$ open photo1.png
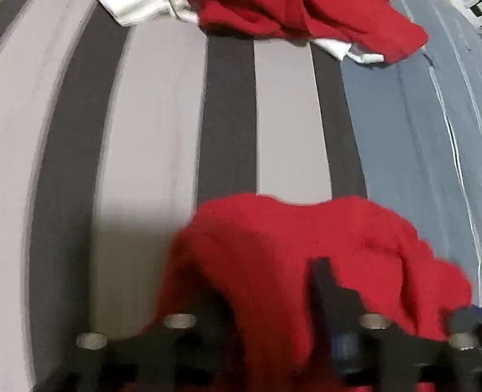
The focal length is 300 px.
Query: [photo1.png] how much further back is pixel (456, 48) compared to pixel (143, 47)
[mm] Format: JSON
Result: {"estimate_mm": 319}
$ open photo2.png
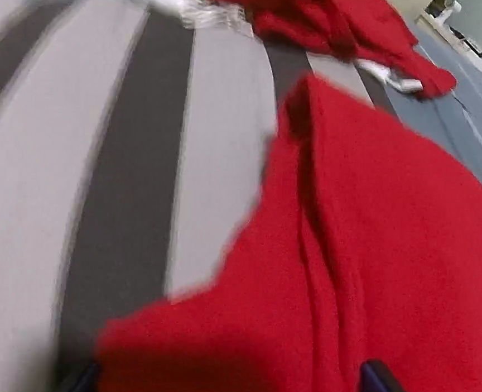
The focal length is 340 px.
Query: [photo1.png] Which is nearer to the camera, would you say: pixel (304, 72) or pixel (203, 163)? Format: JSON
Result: {"estimate": "pixel (203, 163)"}
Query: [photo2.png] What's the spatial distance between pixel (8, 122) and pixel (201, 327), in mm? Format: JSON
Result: {"estimate_mm": 162}
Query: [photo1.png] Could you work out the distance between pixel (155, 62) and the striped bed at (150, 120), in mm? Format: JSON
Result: {"estimate_mm": 48}
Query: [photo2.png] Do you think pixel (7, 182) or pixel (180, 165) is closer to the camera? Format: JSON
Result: {"estimate": "pixel (7, 182)"}
